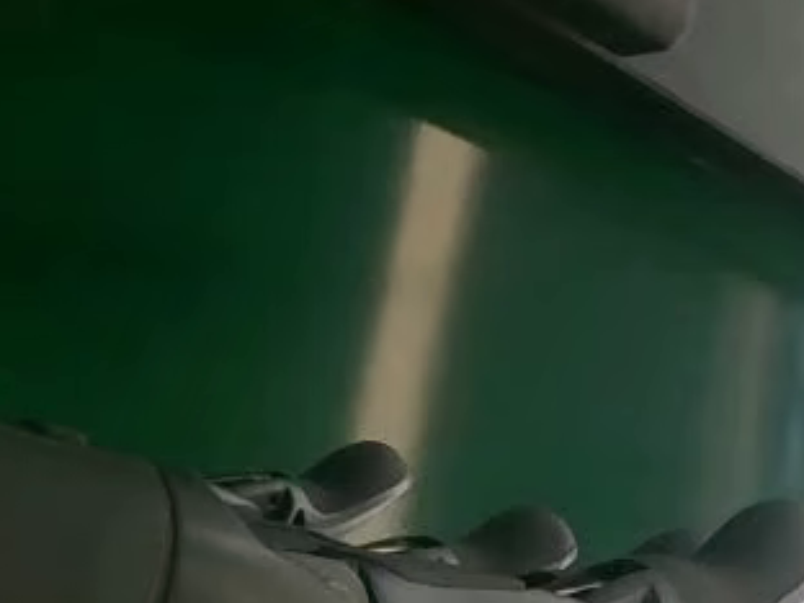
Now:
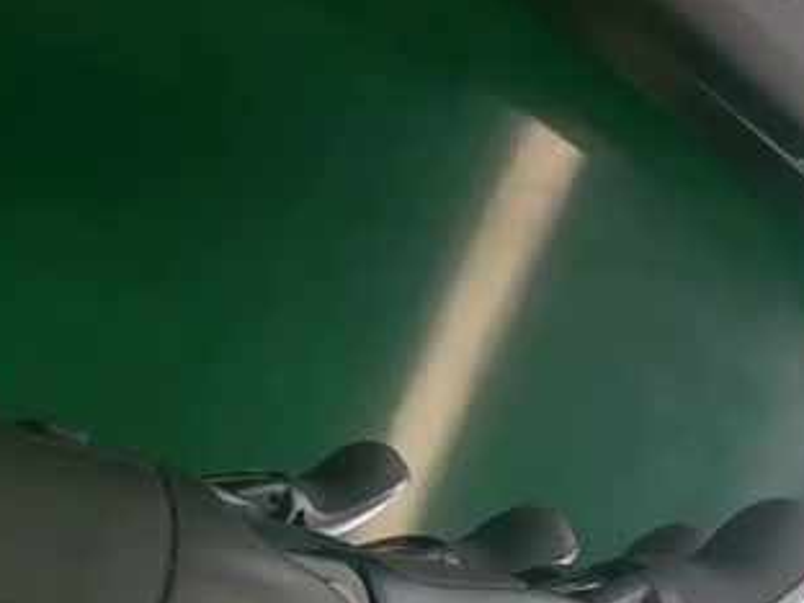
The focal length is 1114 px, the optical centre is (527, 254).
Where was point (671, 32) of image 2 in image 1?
out of view
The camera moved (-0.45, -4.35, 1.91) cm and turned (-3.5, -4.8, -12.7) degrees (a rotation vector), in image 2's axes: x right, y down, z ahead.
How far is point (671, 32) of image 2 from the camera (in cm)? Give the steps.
Match in image 1: out of view, so can't triangulate
Depth by eye ≈ 26.4 cm
